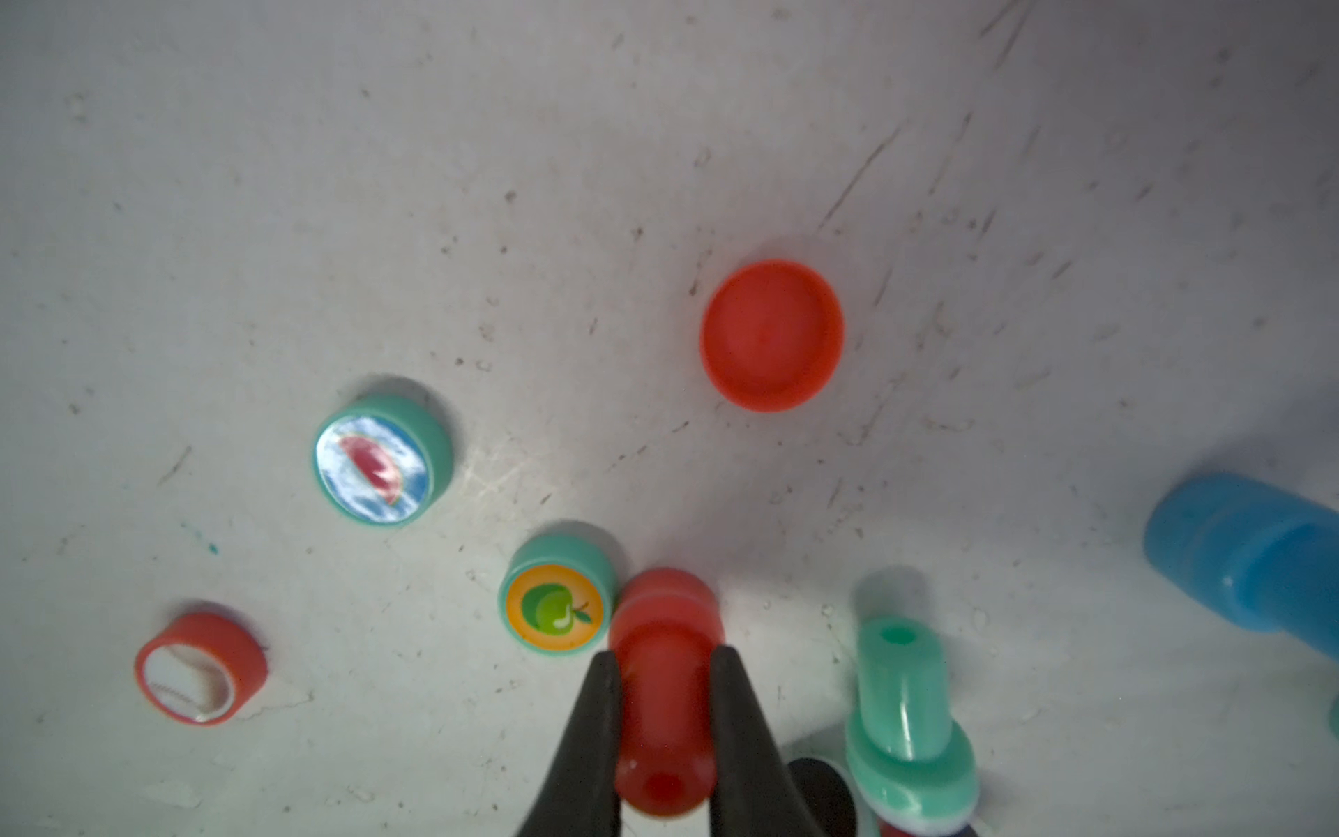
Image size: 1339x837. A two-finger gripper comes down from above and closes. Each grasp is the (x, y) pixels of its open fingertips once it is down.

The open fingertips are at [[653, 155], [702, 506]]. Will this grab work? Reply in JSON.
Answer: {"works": false, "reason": "slips"}

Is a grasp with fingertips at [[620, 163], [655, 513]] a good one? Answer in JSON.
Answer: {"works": false, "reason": "misses"}

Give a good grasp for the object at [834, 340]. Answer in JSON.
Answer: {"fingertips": [[681, 428], [860, 226]]}

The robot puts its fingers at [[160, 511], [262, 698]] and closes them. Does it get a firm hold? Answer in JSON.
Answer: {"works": false, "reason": "slips"}

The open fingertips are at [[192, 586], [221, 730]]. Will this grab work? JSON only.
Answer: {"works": true}

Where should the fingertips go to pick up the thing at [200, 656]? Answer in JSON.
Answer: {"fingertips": [[128, 596], [284, 723]]}

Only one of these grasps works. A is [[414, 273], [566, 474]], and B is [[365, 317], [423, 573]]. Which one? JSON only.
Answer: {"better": "B", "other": "misses"}

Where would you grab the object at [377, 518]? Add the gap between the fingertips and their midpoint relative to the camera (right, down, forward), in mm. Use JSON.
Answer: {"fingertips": [[310, 359], [462, 543]], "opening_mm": 48, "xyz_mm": [-59, 10, 102]}

